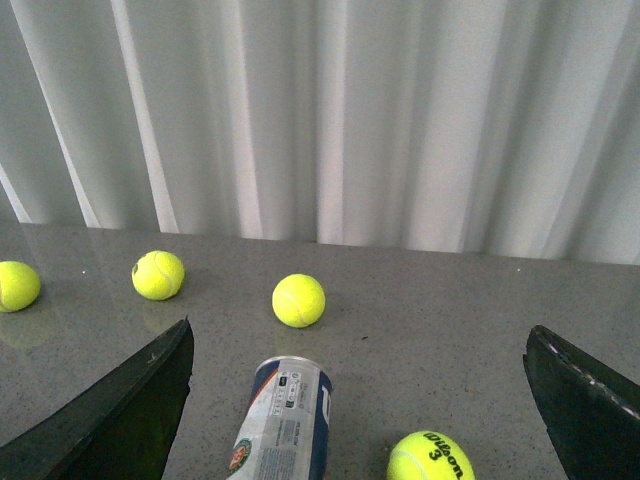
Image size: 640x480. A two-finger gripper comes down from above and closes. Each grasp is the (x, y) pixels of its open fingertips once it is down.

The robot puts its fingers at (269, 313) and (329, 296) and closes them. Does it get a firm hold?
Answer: Yes

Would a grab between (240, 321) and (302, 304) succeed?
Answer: No

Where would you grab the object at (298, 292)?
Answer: [[269, 310], [328, 295]]

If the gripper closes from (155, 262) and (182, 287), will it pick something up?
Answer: Yes

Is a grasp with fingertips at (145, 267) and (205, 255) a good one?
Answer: No

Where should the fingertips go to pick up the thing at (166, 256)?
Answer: [[126, 283], [189, 268]]

